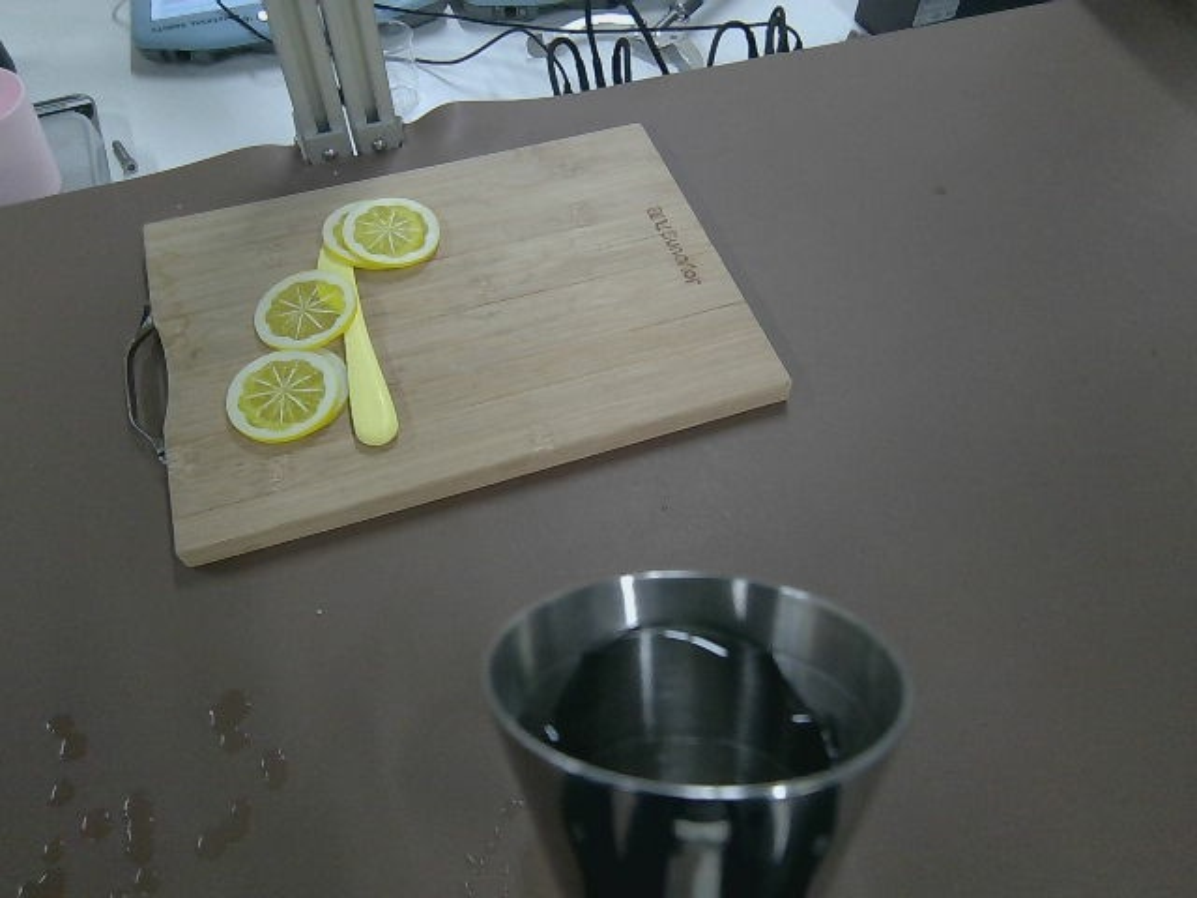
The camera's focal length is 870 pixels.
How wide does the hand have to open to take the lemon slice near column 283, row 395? 62 millimetres
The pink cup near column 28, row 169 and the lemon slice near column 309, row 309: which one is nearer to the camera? the lemon slice
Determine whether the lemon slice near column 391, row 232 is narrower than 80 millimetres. yes
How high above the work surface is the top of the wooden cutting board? 18 millimetres
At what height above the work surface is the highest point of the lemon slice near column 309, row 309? 29 millimetres
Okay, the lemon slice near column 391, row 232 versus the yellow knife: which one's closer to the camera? the yellow knife
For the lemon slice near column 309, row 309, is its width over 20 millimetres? yes
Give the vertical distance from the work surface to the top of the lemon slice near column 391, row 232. 29 millimetres
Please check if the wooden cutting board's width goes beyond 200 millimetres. yes
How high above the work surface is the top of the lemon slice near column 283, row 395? 26 millimetres
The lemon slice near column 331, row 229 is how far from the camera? 521 millimetres
